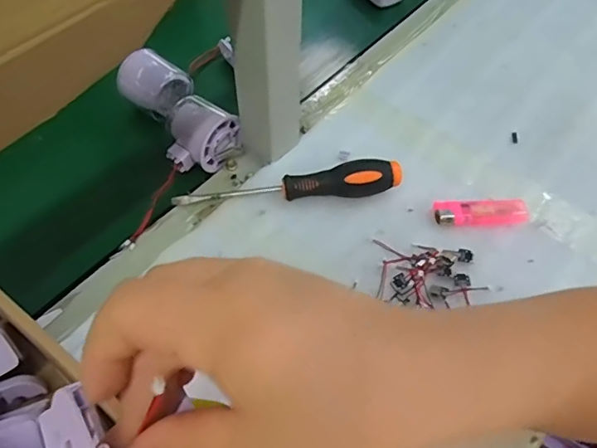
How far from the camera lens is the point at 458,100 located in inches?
20.09

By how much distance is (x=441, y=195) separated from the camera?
44.8cm

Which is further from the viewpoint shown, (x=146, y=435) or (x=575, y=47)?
(x=575, y=47)

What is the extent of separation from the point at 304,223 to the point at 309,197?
0.088 feet

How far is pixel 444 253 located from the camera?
405 mm

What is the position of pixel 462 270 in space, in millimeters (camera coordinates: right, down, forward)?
(133, 37, 396)

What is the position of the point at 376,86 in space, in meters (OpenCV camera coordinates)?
(0.084, -0.148, 0.524)

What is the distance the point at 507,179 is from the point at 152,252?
0.327 metres

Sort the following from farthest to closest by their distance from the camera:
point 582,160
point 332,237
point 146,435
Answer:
point 582,160 > point 332,237 > point 146,435

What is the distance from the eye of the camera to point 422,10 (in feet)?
2.045

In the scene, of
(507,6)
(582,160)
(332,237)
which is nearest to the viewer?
(332,237)

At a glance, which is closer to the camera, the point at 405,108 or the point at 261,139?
the point at 261,139

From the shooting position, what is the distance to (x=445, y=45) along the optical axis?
566 mm

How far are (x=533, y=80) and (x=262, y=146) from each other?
0.305 m

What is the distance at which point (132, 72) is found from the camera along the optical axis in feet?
1.622

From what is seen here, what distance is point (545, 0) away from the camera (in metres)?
0.605

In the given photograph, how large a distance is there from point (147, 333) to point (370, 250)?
0.282m

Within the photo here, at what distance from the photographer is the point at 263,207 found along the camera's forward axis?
0.428 meters

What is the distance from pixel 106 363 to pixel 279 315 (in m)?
0.059

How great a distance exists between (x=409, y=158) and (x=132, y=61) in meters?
0.296

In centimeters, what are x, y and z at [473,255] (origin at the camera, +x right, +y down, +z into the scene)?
(14.6, 2.6, 40.6)

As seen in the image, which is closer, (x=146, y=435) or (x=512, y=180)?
(x=146, y=435)

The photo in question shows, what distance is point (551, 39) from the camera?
1.871 ft
